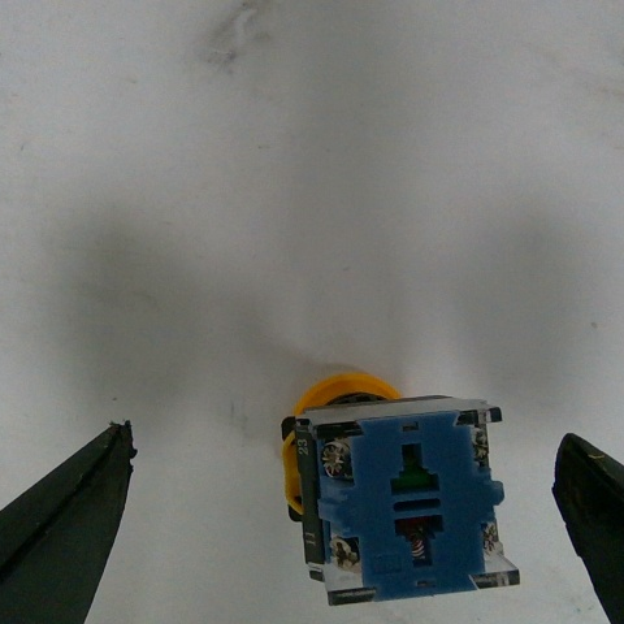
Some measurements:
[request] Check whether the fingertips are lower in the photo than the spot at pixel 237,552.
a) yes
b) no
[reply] b) no
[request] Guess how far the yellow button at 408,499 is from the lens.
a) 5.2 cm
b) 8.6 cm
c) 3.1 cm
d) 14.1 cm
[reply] b) 8.6 cm
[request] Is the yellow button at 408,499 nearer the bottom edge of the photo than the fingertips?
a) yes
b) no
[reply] a) yes
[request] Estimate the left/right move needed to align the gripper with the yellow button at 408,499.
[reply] 1.0 cm to the right
